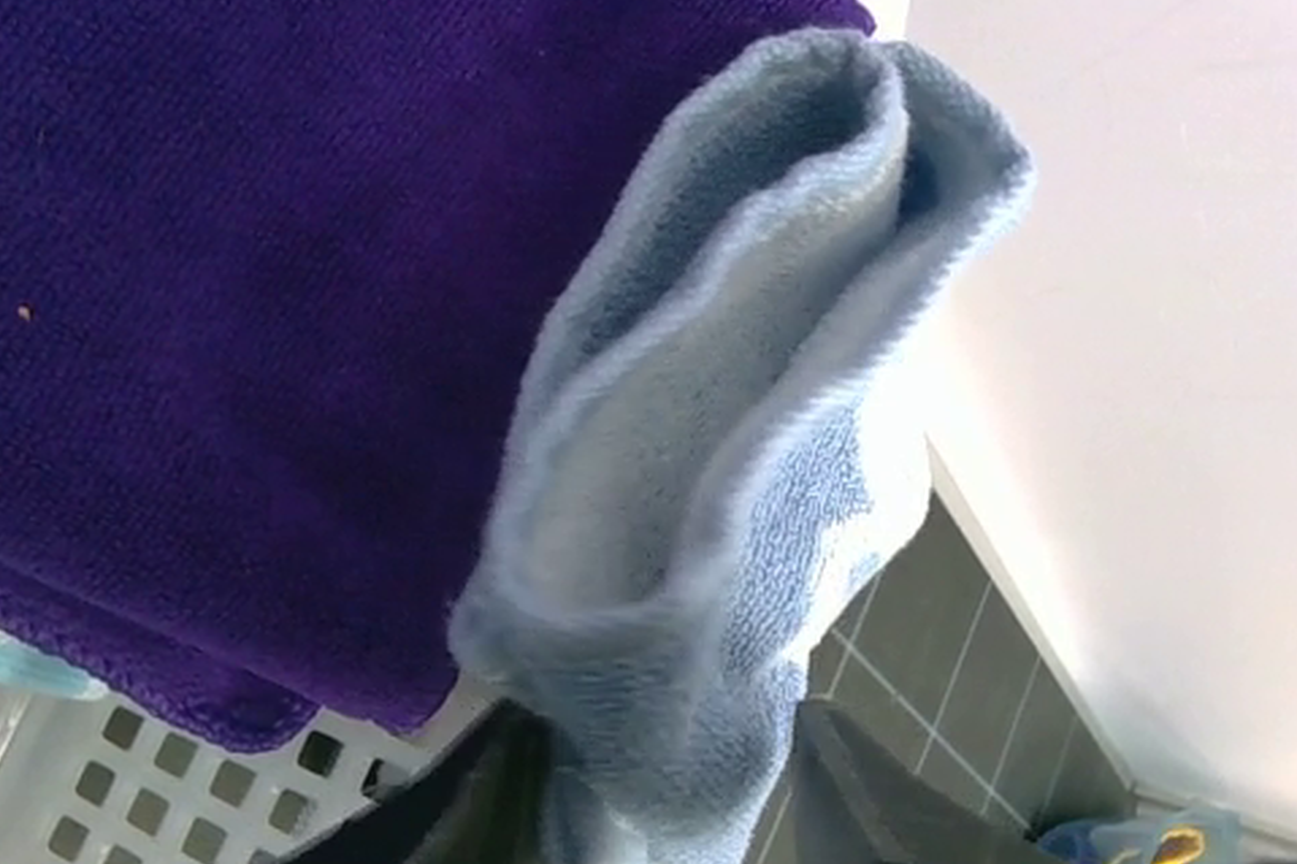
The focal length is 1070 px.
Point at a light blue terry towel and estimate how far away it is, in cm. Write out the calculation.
Location: (710, 478)
Opposite edges: (559, 753), (927, 54)
Apparent span = sqrt((927 - 559)**2 + (753 - 54)**2) = 790 px
True span ~ 9.8 cm
Distance from the camera = focal length * true span / apparent span = 1070 * 9.8 / 790 = 13.3 cm
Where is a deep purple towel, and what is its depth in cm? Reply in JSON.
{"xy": [212, 220], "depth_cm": 13.5}
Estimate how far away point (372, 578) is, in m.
0.15
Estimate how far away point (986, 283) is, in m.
0.37
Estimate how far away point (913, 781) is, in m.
0.11
